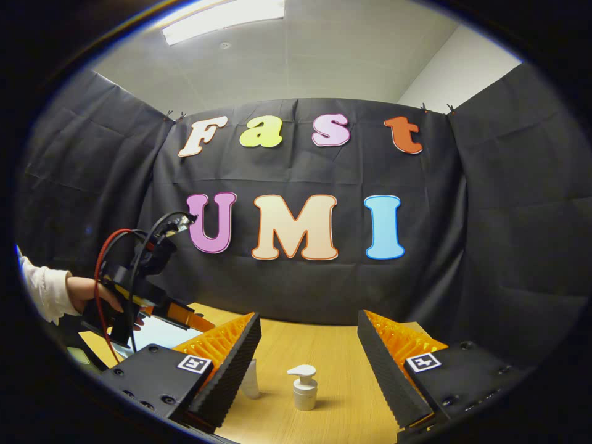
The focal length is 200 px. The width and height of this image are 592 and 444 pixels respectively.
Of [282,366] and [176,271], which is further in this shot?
[176,271]

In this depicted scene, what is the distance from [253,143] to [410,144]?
85.5 cm

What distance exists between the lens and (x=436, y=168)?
79.0 cm

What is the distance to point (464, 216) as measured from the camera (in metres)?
0.710

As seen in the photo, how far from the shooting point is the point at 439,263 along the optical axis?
72.4 cm

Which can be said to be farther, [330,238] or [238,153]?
[238,153]

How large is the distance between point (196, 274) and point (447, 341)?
1424mm

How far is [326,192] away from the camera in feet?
2.959

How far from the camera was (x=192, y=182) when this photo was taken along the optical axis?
0.981m

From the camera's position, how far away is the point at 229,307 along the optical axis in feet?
2.927

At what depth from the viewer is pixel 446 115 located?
79.3 cm

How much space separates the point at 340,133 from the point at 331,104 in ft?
0.927

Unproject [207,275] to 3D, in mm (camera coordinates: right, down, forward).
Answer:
(-461, 308, 903)

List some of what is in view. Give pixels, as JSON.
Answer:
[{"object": "pump bottle", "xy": [303, 387]}]

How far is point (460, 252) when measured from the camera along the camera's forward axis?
0.704 metres

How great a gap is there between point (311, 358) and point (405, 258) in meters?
0.620

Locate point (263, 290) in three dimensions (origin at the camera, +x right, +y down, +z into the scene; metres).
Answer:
(-0.157, 0.361, 0.864)
